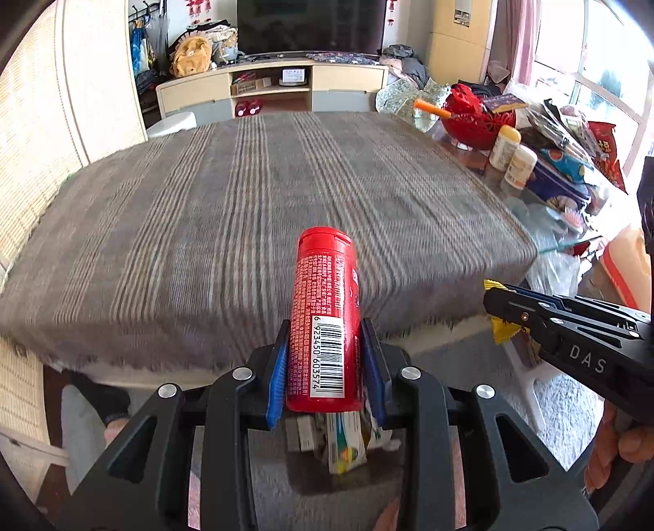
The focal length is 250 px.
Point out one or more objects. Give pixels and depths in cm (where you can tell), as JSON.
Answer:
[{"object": "cream sofa", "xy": [37, 143]}, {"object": "red plastic bottle", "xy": [325, 302], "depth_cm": 10.8}, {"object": "TV cabinet", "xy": [270, 86], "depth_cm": 132.9}, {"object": "grey striped cloth", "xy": [266, 196], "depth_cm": 30.7}, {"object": "red basket", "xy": [478, 119], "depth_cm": 41.1}]

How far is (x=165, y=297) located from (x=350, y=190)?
254 mm

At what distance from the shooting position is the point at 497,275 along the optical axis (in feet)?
0.88

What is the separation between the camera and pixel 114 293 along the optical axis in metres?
0.20

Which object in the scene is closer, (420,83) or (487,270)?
(487,270)

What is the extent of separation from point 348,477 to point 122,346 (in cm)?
39.4

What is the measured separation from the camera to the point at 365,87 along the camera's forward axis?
4.326 feet

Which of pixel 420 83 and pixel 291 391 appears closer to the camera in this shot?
pixel 291 391

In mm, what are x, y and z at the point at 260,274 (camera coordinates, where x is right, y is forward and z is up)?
(-63, 229, -10)

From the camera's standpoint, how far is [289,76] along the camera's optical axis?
1229mm

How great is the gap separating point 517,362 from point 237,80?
1.93m

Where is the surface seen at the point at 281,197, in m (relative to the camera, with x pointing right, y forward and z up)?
(-0.059, 0.307, 0.084)

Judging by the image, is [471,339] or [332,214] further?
[471,339]

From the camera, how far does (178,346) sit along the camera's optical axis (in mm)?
229

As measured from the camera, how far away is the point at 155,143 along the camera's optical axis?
45.5cm

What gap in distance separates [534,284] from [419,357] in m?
0.32

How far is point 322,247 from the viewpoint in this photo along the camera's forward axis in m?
0.13

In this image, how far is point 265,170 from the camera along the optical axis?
0.35m
